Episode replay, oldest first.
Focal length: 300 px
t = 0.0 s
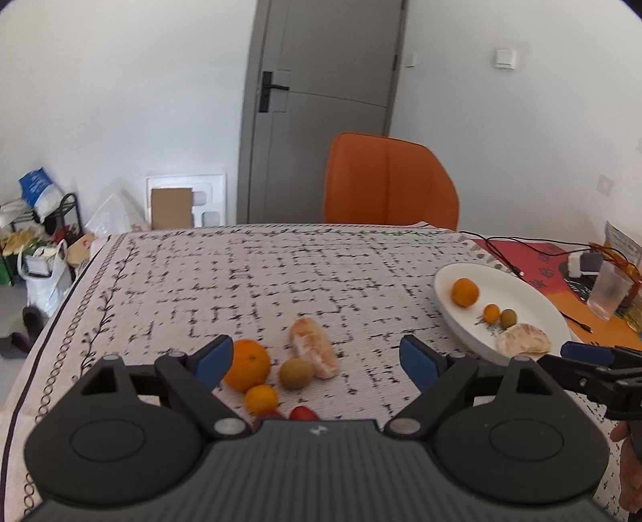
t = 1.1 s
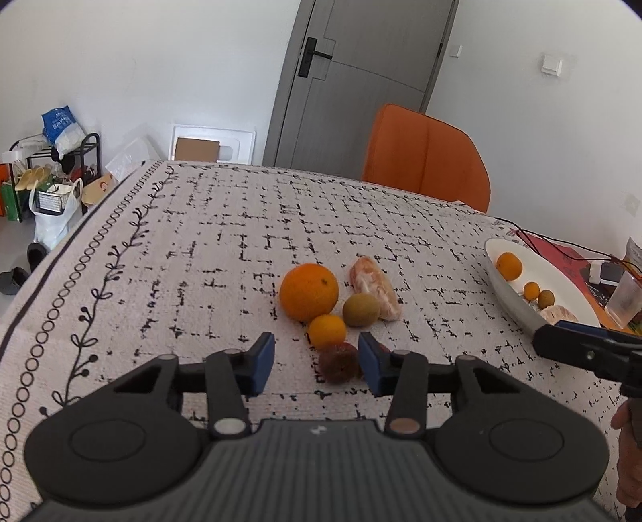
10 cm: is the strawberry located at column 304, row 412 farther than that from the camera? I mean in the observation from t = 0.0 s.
Yep.
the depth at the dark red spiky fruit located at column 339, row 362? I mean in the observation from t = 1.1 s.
16.8 cm.
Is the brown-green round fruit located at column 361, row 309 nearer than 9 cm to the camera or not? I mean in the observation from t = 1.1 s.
Nope.
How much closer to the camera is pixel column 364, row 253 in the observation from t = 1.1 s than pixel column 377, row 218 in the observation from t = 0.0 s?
54.4 cm.
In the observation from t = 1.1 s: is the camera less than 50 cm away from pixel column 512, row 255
Yep.
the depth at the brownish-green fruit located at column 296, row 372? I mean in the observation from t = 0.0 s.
22.7 cm.
